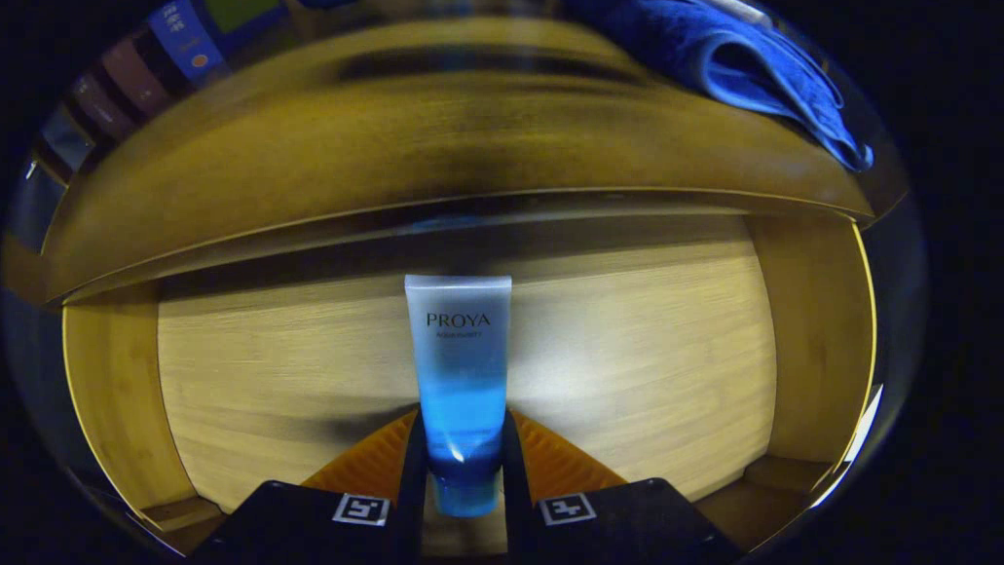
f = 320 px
Input: What's the actual width across the tube (millimeters)?
Output: 32
Input: Looking at this photo, what's the depth of the tube (millimeters)?
Output: 108
